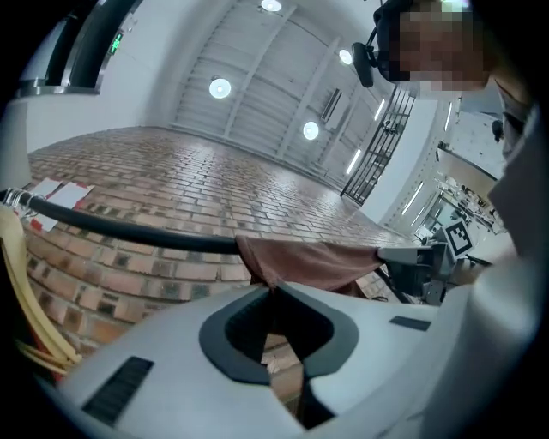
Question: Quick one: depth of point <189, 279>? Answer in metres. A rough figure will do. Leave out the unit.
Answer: 0.28

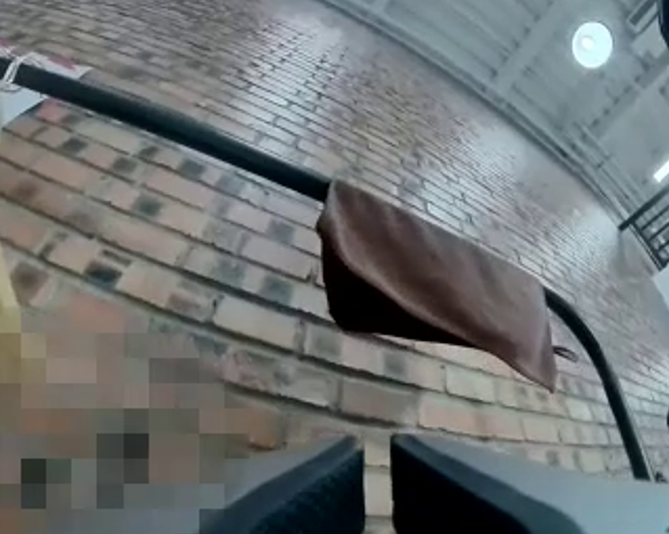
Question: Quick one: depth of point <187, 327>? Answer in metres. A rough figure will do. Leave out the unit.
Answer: 0.37

